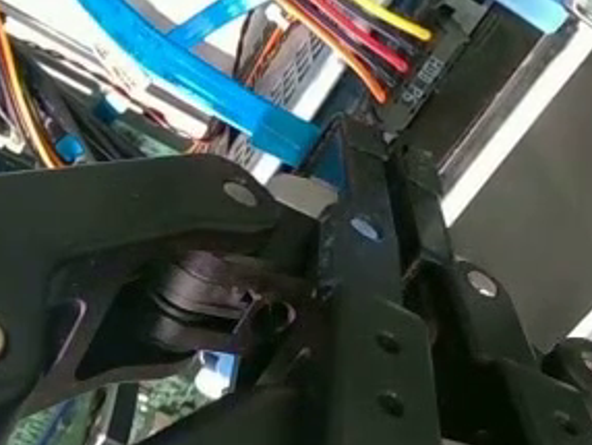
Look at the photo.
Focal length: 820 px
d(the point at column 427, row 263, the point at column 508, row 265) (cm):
13.7
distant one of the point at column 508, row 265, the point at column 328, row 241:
point at column 508, row 265
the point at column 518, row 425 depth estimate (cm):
9.4
